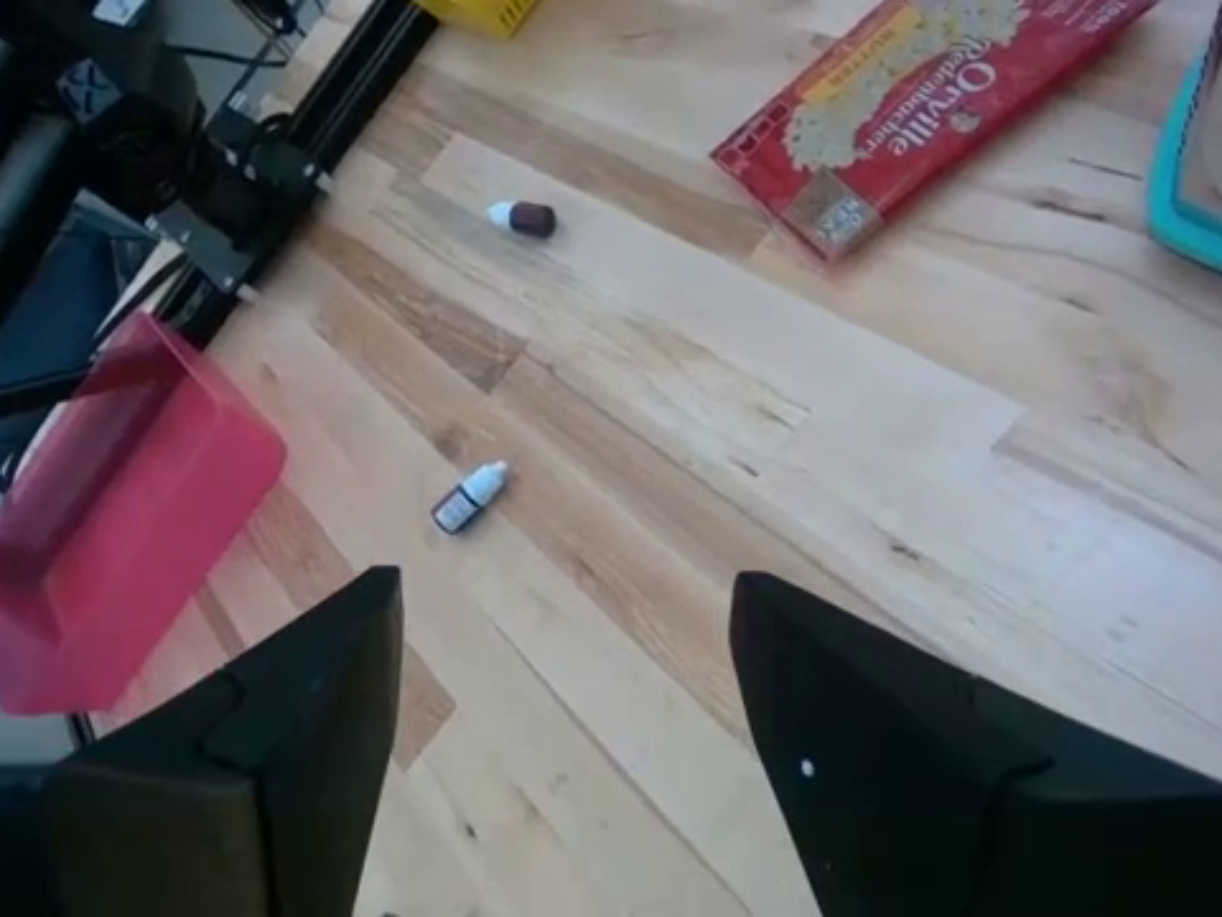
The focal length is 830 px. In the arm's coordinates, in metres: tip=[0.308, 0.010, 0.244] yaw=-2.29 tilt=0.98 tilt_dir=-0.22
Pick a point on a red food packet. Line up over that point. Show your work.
Red food packet: at (940, 64)
Spot straight below the gripper: (931, 775)
Error right in the image ≈ 0.071 m
Error up in the image ≈ 0.301 m
Image right, in the arm's axes = (cos(yaw), sin(yaw)) = (cos(-2.29), sin(-2.29)) = (-0.659, -0.752)
Image up, in the arm's axes = (-sin(yaw), cos(yaw)) = (0.752, -0.659)
Move = error right * image right + error up * image up = 0.071 * (-0.659, -0.752) + 0.301 * (0.752, -0.659) = (0.180, -0.252) m
Target = tip + move = (0.308, 0.010) + (0.180, -0.252) = (0.488, -0.242) m
Distance to move = sqrt(0.180^2 + (-0.252)^2) = 0.310 m
Already lined up (within 0.02 m)? 0.310 >= 0.02, so no
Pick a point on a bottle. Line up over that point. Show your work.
Bottle: at (477, 492)
Spot straight below the gripper: (931, 775)
Error right in the image ≈ -0.188 m
Error up in the image ≈ 0.150 m
Image right, in the arm's axes = (cos(yaw), sin(yaw)) = (cos(-2.29), sin(-2.29)) = (-0.659, -0.752)
Image up, in the arm's axes = (-sin(yaw), cos(yaw)) = (0.752, -0.659)
Move = error right * image right + error up * image up = -0.188 * (-0.659, -0.752) + 0.150 * (0.752, -0.659) = (0.237, 0.043) m
Target = tip + move = (0.308, 0.010) + (0.237, 0.043) = (0.545, 0.053) m
Distance to move = sqrt(0.237^2 + 0.043^2) = 0.241 m
Already lined up (within 0.02 m)? 0.241 >= 0.02, so no
